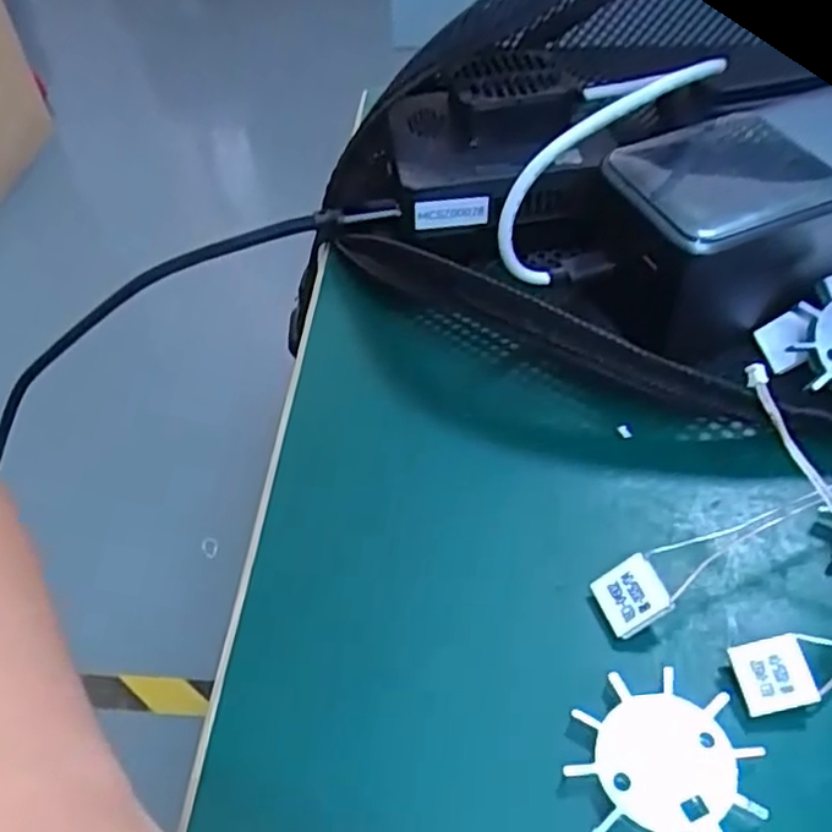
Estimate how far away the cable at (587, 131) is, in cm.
23.4
